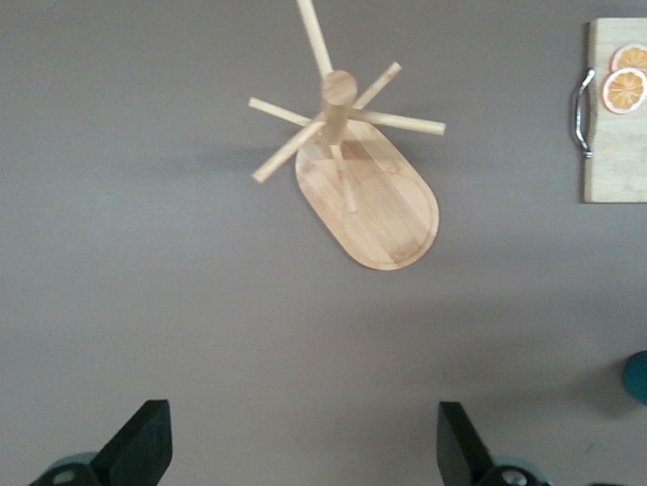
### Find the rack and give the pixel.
column 358, row 164

